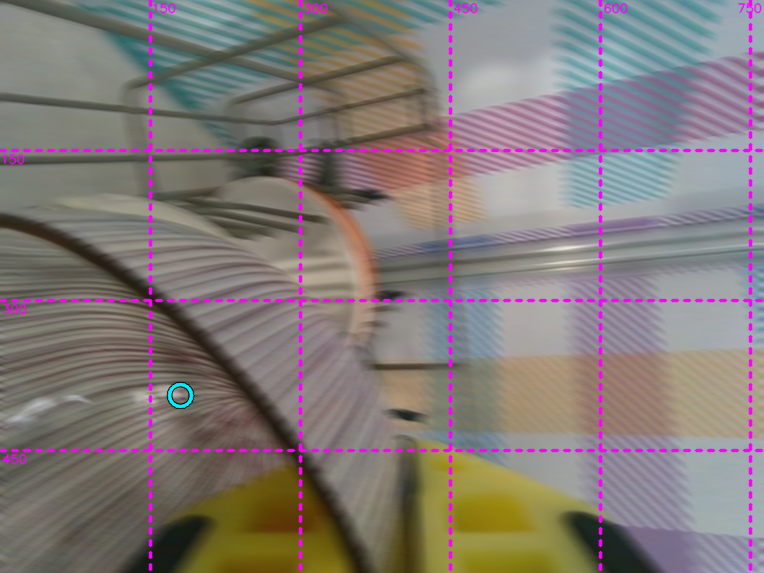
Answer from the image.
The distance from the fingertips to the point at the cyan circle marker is 67 mm.
